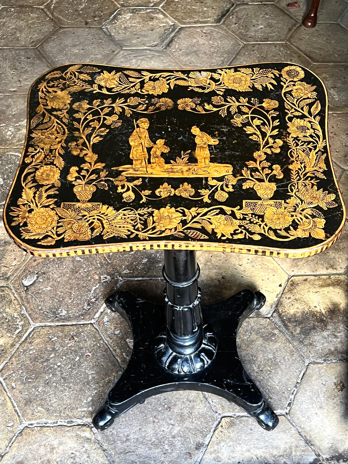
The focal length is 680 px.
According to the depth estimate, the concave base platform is 5.2 feet from the camera.
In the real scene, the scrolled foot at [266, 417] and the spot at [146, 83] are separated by 2.6 feet, point to point.
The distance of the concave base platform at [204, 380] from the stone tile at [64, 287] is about 1.7 feet.
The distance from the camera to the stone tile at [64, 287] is 6.1 feet.
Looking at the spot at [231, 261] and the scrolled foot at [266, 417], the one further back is the spot at [231, 261].
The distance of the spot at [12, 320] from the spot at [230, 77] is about 2.9 feet.
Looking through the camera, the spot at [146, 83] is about 4.6 feet away.
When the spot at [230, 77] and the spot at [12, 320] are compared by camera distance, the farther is the spot at [12, 320].
